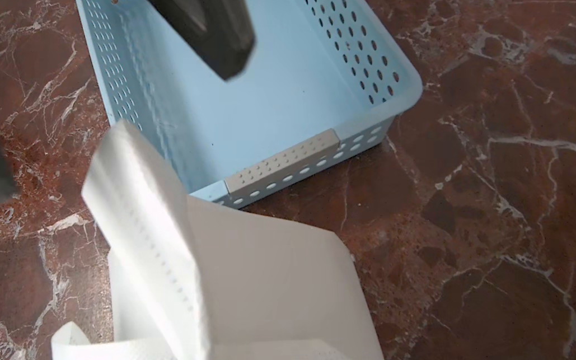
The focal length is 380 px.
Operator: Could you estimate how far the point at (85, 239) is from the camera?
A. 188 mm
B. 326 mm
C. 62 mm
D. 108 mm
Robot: B.
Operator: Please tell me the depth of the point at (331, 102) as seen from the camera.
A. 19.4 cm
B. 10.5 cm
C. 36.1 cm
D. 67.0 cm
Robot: C.
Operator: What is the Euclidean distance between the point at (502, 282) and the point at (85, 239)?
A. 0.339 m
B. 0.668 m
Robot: A.
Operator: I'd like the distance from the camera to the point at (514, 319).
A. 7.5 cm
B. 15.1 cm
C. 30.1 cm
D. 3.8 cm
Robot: C.
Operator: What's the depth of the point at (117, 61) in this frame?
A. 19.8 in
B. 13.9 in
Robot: B.
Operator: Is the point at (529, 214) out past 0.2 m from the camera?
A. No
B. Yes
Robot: B.
